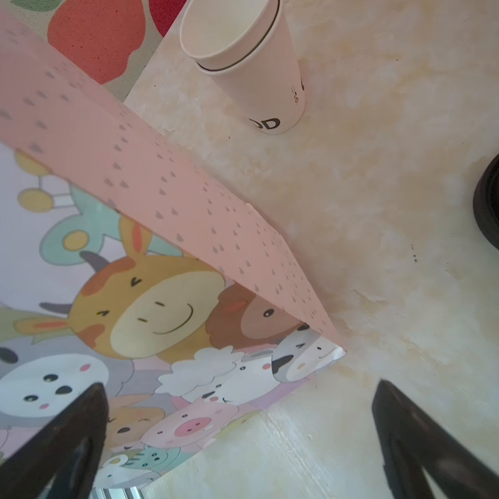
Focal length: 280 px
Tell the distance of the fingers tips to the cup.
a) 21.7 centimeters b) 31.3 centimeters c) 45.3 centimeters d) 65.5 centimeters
a
